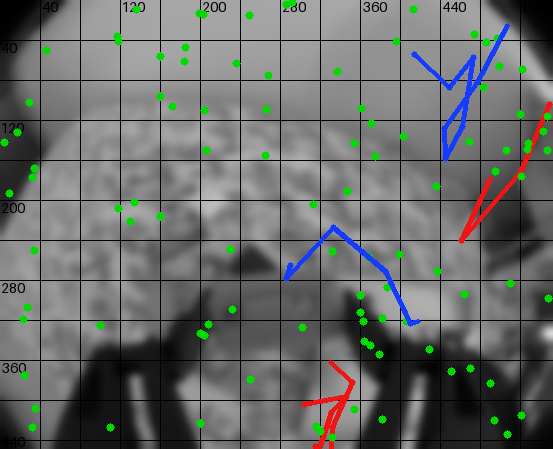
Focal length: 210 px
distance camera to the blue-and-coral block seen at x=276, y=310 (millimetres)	100
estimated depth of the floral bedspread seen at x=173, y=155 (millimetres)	343
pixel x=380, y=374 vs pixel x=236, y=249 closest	pixel x=380, y=374
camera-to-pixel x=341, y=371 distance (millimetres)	224
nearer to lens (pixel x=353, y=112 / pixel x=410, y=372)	pixel x=410, y=372
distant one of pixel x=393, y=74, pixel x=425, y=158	pixel x=425, y=158
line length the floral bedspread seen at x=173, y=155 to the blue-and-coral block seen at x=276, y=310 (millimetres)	364
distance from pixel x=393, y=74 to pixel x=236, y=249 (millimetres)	457
